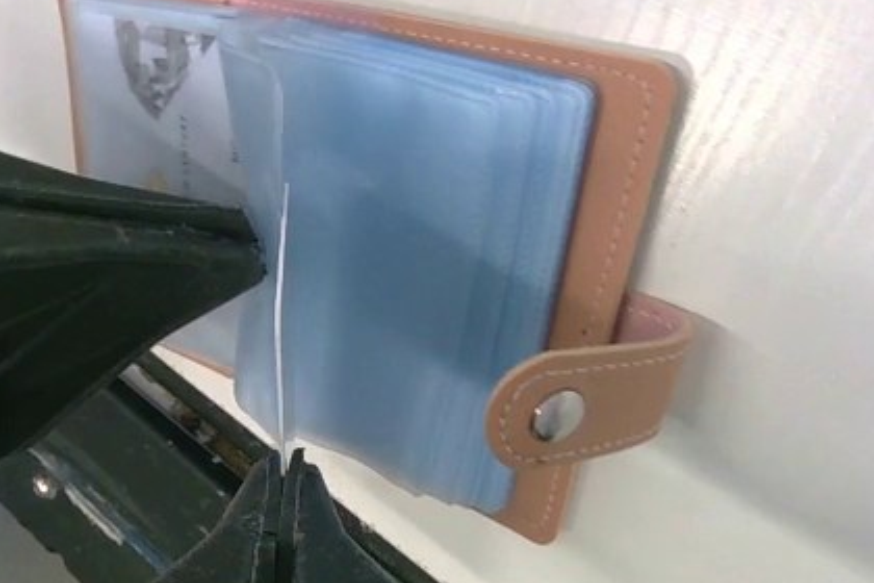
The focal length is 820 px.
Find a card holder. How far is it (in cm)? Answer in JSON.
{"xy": [467, 169], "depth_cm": 15.1}
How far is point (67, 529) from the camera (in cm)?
35.7
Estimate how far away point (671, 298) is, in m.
0.145
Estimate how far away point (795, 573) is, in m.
0.151
